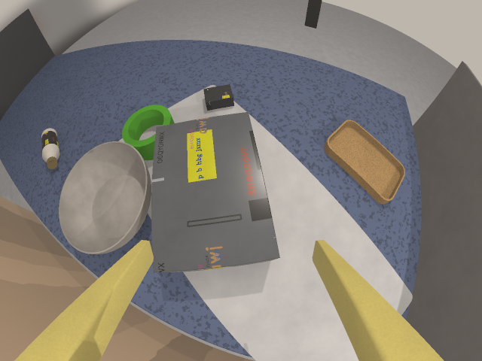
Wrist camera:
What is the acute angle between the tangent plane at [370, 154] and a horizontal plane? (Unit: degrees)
0°
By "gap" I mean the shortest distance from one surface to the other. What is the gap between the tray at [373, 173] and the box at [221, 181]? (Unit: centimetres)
14 cm
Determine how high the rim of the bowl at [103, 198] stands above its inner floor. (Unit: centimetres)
6 cm
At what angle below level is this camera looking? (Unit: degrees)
65°
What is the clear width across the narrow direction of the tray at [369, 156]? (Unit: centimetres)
10 cm
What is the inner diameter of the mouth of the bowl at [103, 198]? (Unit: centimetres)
19 cm
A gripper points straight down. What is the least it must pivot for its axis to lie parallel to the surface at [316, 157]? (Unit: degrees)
90°
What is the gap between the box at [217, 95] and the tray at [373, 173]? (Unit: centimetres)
20 cm
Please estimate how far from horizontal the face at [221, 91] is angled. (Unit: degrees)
0°
